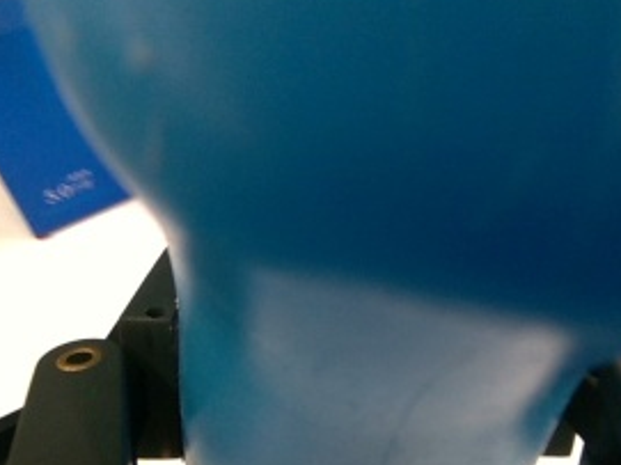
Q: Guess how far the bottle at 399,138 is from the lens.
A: 4.5 centimetres.
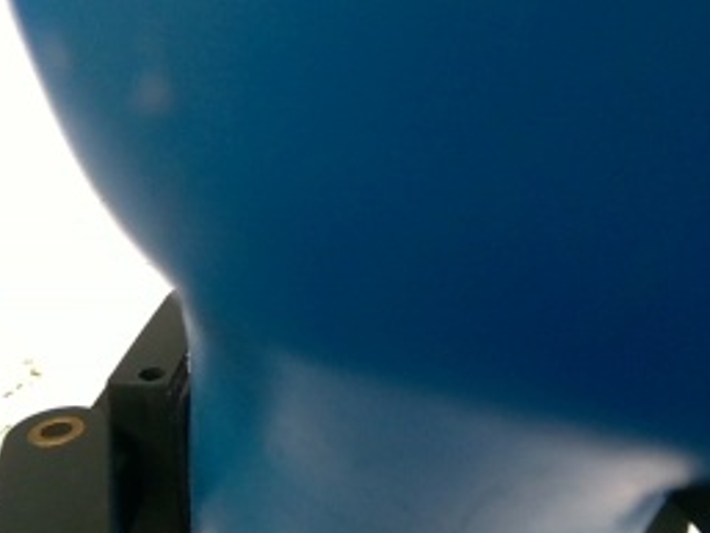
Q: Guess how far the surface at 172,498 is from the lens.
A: 8.1 centimetres.
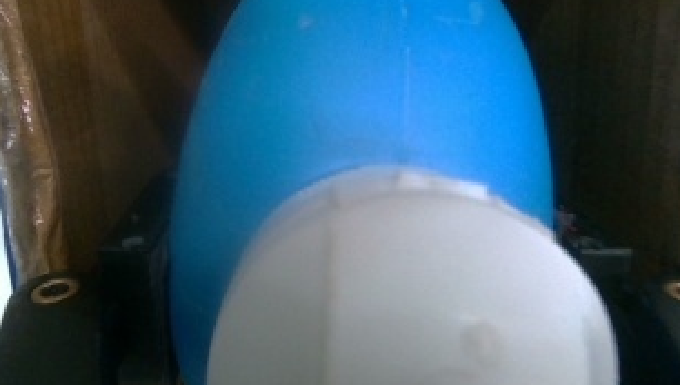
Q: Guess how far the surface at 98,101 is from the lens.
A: 7.7 centimetres.
